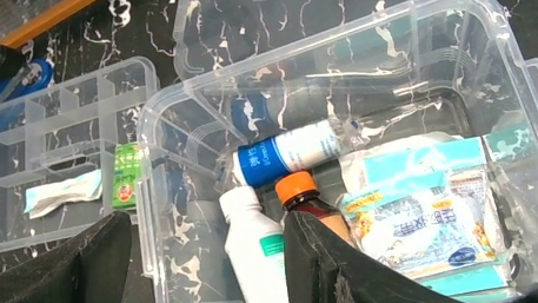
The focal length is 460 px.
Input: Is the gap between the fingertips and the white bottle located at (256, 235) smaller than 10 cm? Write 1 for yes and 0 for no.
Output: 0
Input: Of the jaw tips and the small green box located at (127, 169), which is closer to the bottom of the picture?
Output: The jaw tips are nearer the bottom of the picture than the small green box located at (127, 169).
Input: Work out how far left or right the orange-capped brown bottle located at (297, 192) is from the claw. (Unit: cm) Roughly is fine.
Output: 6 cm right to line up with the orange-capped brown bottle located at (297, 192).
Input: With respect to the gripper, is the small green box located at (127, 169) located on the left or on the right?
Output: Left, as far as I can tell.
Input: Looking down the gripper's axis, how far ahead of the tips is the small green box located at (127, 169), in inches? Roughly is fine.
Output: About 7 in along the axis.
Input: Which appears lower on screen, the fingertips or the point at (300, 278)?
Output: In the picture, the point at (300, 278) appears lower than the fingertips.
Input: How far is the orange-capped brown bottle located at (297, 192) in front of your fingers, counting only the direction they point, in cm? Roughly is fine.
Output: Still 12 cm.
